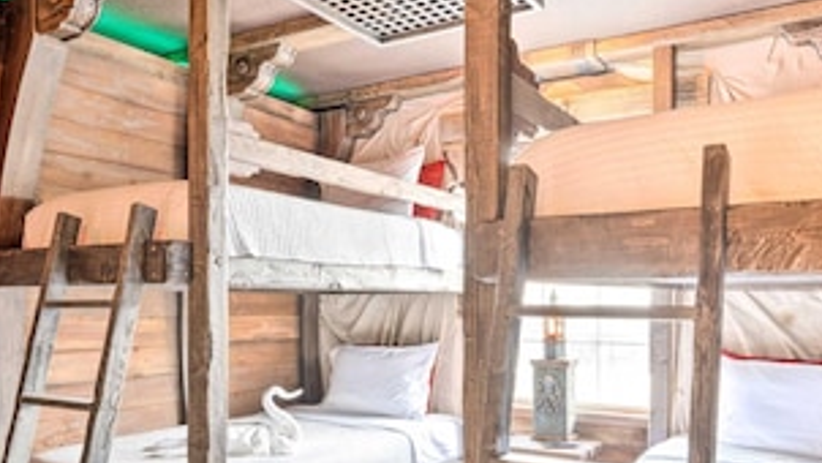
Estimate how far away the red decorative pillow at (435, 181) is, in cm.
427.3
